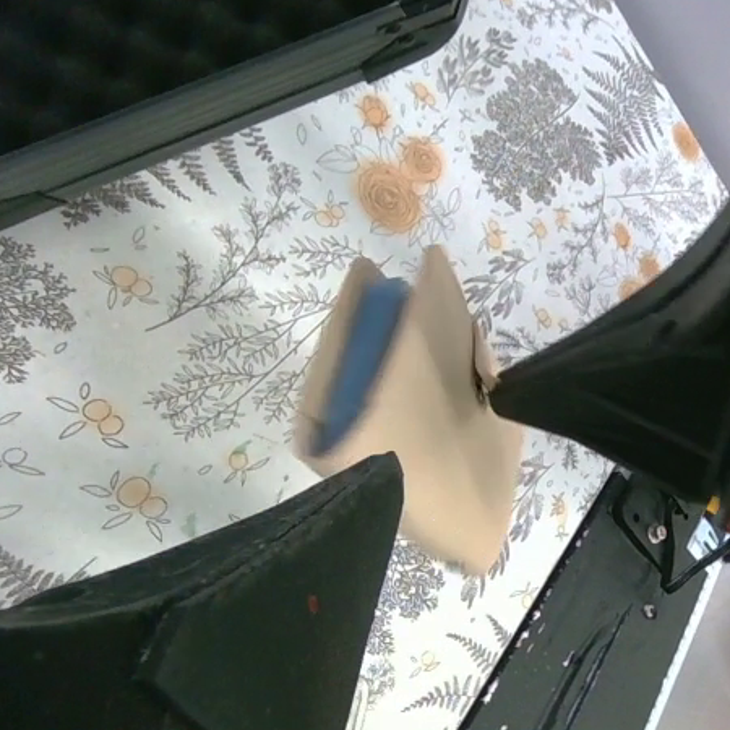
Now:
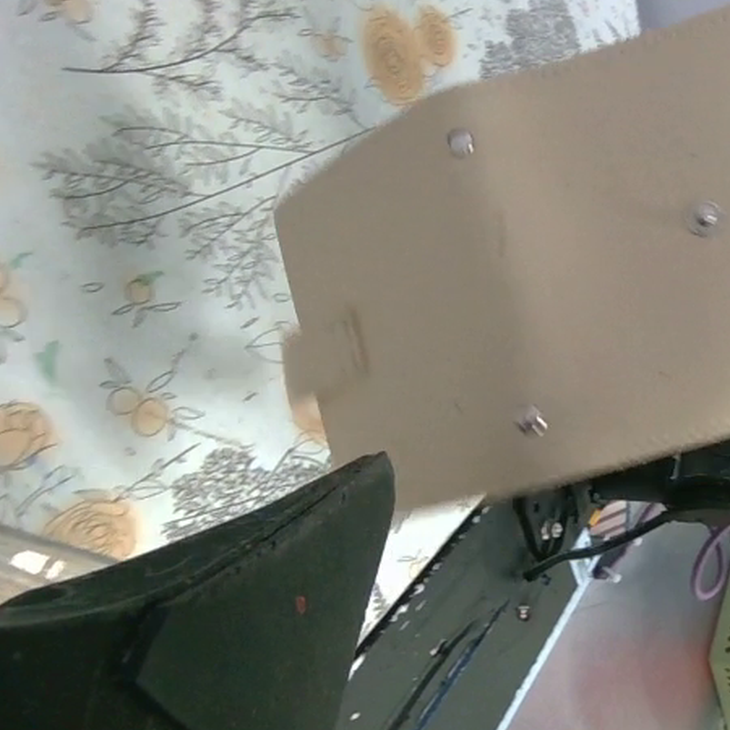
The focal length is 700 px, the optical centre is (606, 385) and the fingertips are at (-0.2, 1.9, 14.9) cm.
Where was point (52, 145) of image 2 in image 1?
[152, 384]
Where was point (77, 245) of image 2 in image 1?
[187, 445]
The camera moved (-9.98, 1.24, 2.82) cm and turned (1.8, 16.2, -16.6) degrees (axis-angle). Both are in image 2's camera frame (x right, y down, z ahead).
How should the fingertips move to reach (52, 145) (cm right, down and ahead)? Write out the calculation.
Same point in image 1: (152, 384)
Lens distortion: small
With the camera's turn undone = (152, 384) rotated by (-1.8, -16.2, 16.6) degrees = (-175, 209)
Disparity in x = -175 − 52 = -227 px
Pixels from centre = -175 − 606 = -781 px
Depth = (focal length × move right − pixels from centre × move ahead) ÷ disparity = (700 × (-9.98) − (-781) × 2.82) ÷ (-227) = (-6986 − (-2202.42)) ÷ (-227) = -4783.58 ÷ (-227) = 21.1 cm
Right of the camera ≈ -17.0 cm
Down from the camera ≈ -7.4 cm
From the fingertips = (right, down, depth) − fingertips = (-17.0, -7.4, 21.1) − (-0.2, 1.9, 14.9) = (-16.8, -9.3, 6.2) cm
Between the fingers? no
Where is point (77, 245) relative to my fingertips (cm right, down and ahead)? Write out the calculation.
Same point in image 1: (187, 445)
Lens distortion: small
With the camera's turn undone = (187, 445) rotated by (-1.8, -16.2, 16.6) degrees = (-148, 297)
Disparity in x = -148 − 77 = -225 px
Pixels from centre = -148 − 606 = -754 px
Depth = (focal length × move right − pixels from centre × move ahead) ÷ disparity = (700 × (-9.98) − (-754) × 2.82) ÷ (-225) = (-6986 − (-2126.28)) ÷ (-225) = -4859.72 ÷ (-225) = 21.6 cm
Right of the camera ≈ -16.6 cm
Down from the camera ≈ -4.4 cm
From the fingertips = (right, down, depth) − fingertips = (-16.6, -4.4, 21.6) − (-0.2, 1.9, 14.9) = (-16.4, -6.3, 6.7) cm
Between the fingers? no
